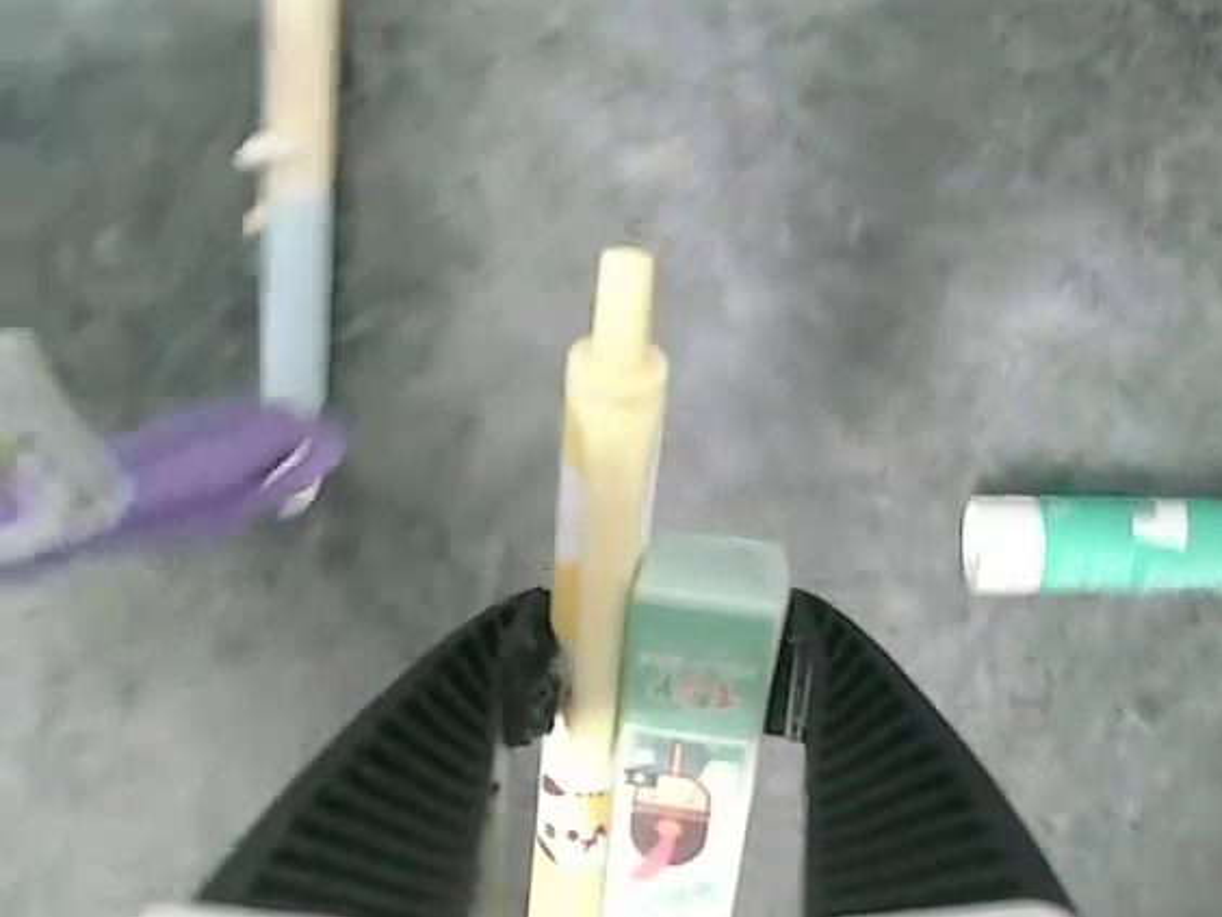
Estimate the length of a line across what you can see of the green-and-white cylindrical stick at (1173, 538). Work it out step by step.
Physical size ≈ 1.9 cm
Opposite edges: (1173, 498), (1173, 589)
Size in the image = 589 - 498 = 91 px
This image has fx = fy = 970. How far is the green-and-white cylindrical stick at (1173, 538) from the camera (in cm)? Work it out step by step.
Depth = focal length × physical size / size in the image = 970 × 1.9 / 91 = 20.3 cm
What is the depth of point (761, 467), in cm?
21.3
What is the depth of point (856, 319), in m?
0.201
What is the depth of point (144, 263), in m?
0.206
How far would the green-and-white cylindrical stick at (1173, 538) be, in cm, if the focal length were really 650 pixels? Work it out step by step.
Depth = focal length × physical size / size in the image = 650 × 1.9 / 91 = 13.6 cm
